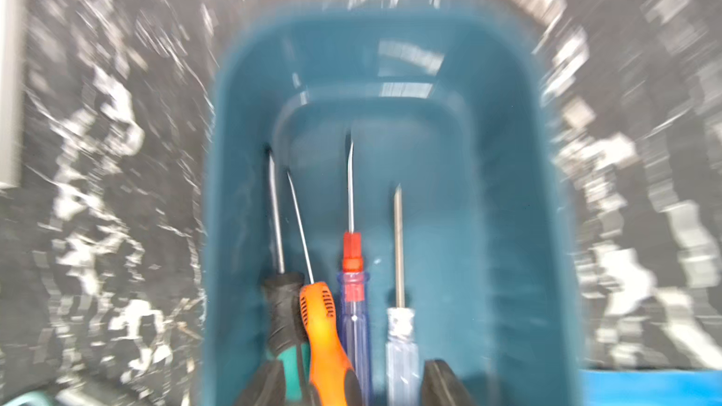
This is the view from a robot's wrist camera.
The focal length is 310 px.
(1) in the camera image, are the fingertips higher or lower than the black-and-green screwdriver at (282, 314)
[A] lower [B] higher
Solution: [A]
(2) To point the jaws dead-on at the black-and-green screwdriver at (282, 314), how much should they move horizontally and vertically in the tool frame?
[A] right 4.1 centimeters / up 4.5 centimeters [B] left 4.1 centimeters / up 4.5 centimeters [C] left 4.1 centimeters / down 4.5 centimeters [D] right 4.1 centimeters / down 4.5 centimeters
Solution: [C]
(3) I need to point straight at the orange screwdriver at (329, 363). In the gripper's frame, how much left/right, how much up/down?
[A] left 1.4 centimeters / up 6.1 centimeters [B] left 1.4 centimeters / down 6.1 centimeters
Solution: [B]
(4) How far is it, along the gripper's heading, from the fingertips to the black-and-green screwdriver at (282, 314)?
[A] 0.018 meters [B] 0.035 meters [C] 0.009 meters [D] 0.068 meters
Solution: [D]
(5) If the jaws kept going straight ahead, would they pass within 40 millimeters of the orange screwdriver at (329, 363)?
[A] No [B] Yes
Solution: [A]
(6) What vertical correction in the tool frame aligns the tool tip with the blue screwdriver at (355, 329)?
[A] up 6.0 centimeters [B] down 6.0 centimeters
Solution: [B]
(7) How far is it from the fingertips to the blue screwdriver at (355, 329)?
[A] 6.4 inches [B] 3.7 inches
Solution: [B]
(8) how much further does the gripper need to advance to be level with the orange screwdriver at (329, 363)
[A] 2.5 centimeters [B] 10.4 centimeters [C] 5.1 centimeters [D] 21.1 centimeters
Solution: [C]
